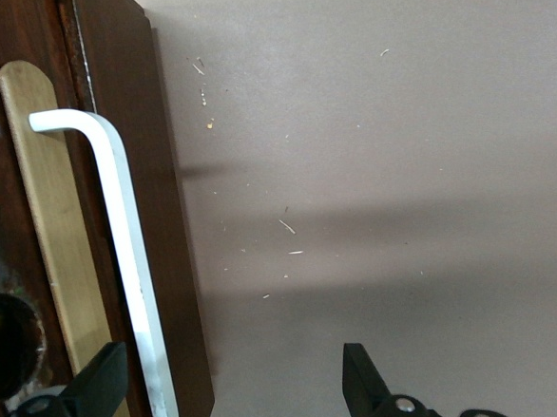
- With col = 1 - int(2 * x / width), which index would the handle at (130, 268) get, column 0 or column 1?
- column 1
- If the gripper closed right now aiming at the handle at (130, 268), on which side of the gripper, from the camera's view, would the handle at (130, 268) be left behind, left or right?
- left
